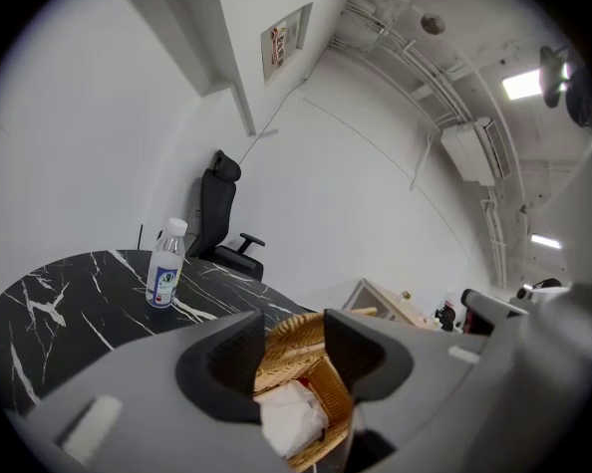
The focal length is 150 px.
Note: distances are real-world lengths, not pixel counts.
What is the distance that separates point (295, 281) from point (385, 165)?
5.260 ft

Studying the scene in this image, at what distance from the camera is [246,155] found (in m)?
1.239

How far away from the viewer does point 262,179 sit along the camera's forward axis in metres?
1.311

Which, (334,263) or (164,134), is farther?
(334,263)

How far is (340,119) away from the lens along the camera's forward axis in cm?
127.1

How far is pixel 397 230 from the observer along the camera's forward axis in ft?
5.295

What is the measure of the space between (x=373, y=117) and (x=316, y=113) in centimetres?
65.4

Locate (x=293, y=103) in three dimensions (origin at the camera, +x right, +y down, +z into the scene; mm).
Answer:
(-12, -1285, 1165)

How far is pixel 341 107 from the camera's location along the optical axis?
4.058ft

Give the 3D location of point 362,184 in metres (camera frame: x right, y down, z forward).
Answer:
(0.685, -0.534, 1.442)

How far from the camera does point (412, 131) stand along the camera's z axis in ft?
4.511

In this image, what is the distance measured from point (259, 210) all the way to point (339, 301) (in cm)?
139.8

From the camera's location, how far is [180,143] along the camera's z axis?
0.548 m

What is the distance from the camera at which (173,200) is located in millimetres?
653

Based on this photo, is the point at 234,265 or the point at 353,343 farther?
the point at 234,265

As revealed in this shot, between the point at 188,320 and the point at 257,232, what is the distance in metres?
1.209

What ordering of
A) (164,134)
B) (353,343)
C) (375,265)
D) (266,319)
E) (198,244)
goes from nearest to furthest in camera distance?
(353,343)
(266,319)
(164,134)
(198,244)
(375,265)

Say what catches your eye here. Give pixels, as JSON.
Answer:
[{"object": "white packet", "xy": [290, 419]}]
